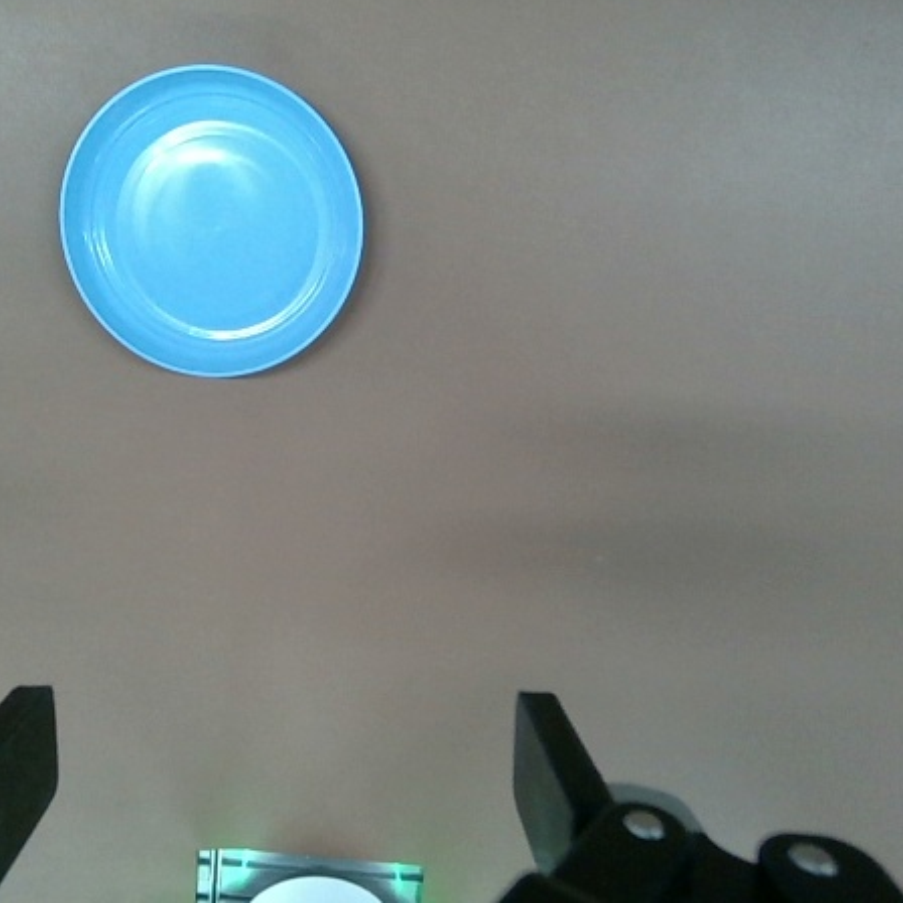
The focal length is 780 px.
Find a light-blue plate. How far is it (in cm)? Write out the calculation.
Location: (210, 196)
Opposite edges: (211, 65), (211, 375)
Size in the image = 375 − 65 = 310 px
Physical size ≈ 20.0 cm
Distance from the camera = focal length × physical size / size in the image = 780 × 20.0 / 310 = 50.3 cm
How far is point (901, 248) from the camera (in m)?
0.53
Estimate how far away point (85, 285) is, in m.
0.52
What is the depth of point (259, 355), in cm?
53.7
